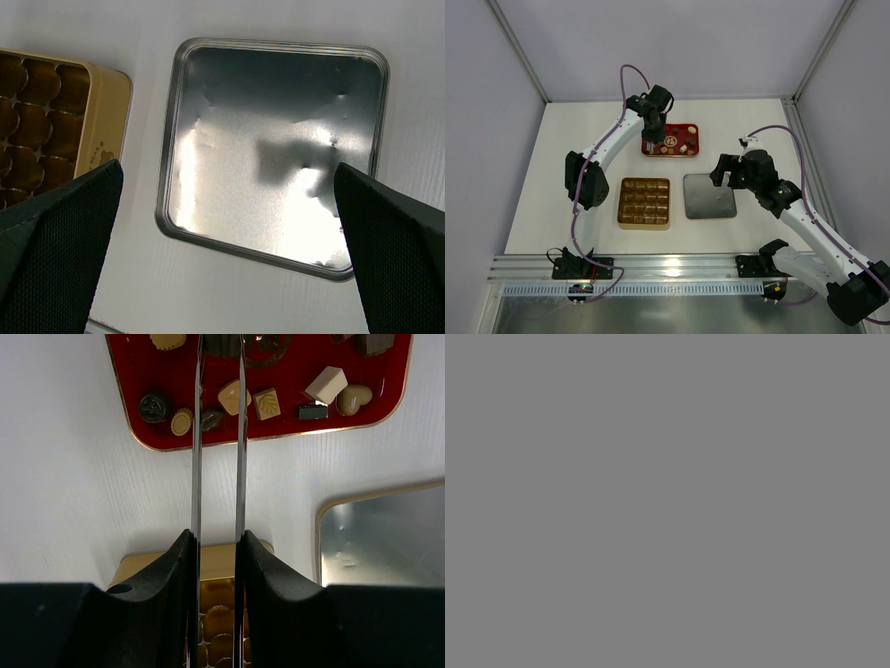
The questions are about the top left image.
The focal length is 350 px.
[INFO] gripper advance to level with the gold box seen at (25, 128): 13.1 cm
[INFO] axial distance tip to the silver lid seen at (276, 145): 10.0 cm
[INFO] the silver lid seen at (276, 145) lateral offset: 4.0 cm right
